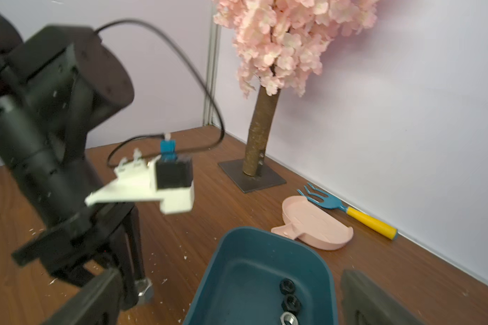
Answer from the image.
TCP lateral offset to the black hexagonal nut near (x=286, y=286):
Right 0.10 metres
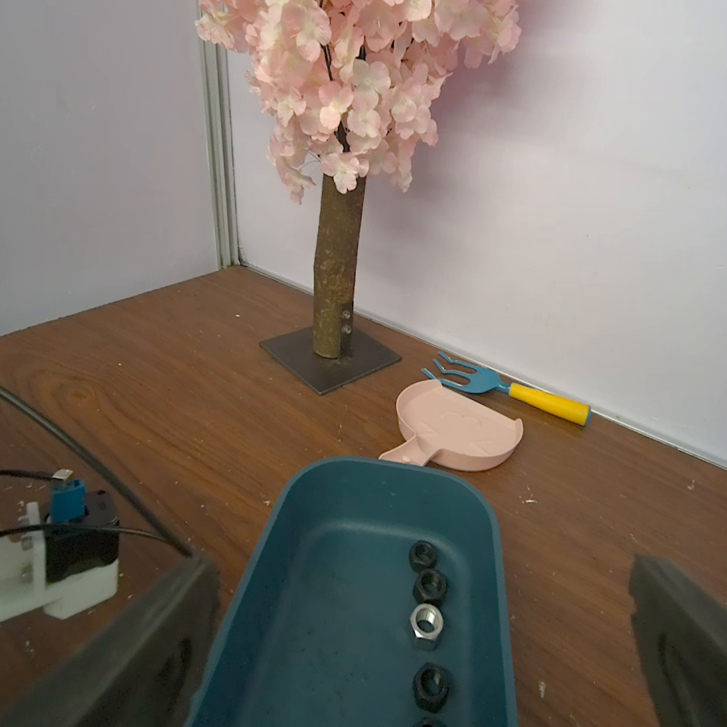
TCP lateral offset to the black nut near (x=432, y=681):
Right 0.01 metres
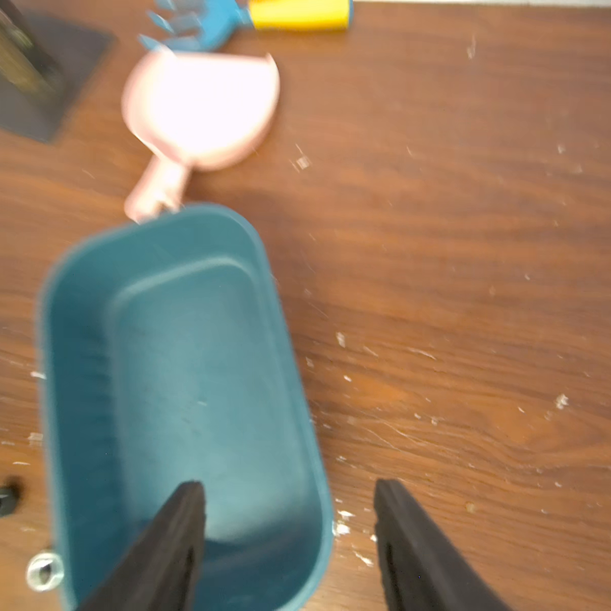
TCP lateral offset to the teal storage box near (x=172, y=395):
Left 0.09 metres
